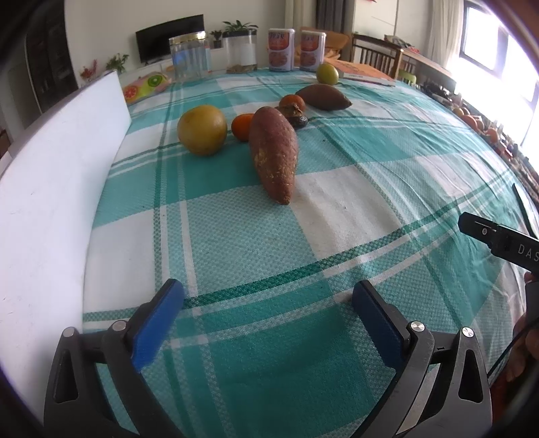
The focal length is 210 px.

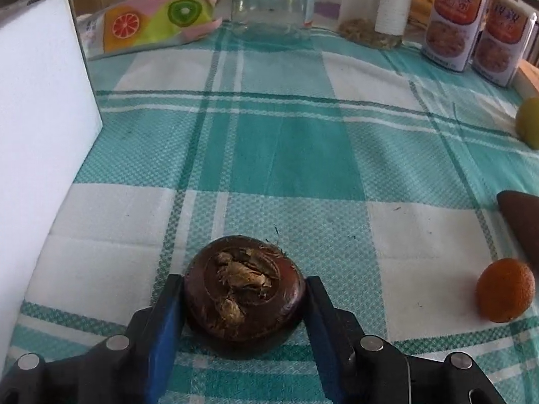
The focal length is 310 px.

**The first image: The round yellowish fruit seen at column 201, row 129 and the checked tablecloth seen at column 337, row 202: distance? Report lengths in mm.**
That's roughly 128 millimetres.

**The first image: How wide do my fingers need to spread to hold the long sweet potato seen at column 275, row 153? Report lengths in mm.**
Around 36 millimetres across.

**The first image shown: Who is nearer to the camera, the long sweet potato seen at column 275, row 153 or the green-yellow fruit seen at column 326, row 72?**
The long sweet potato, by the look of it.

